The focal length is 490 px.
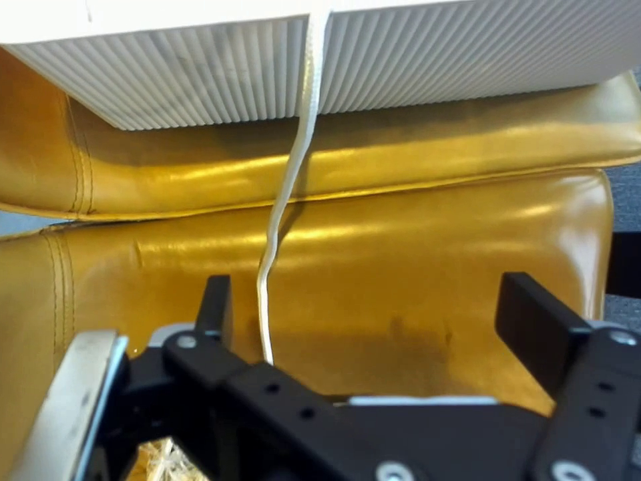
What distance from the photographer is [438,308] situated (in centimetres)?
37.4

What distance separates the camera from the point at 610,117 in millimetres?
364

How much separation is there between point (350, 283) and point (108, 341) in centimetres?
26.6

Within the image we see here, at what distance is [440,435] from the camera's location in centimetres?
8.8

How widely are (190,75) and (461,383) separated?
0.953 feet

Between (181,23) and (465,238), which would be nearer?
(181,23)

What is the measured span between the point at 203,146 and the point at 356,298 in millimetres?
156

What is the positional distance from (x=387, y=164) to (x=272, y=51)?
0.15m

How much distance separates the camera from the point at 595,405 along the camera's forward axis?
0.296 ft

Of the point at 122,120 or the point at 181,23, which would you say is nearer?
the point at 181,23

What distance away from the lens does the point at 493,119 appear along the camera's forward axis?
0.35 m

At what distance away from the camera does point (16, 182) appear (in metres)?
0.27

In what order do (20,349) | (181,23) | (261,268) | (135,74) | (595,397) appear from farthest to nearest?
(261,268) → (20,349) → (135,74) → (181,23) → (595,397)

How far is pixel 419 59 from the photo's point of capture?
0.26m

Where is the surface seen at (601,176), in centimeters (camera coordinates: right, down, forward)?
(20.2, -4.6, 37.2)

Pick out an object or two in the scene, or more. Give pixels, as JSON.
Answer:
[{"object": "cord", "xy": [286, 181]}]

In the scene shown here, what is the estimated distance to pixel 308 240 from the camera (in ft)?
1.19

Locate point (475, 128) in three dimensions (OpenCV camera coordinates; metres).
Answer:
(0.107, -0.078, 0.353)
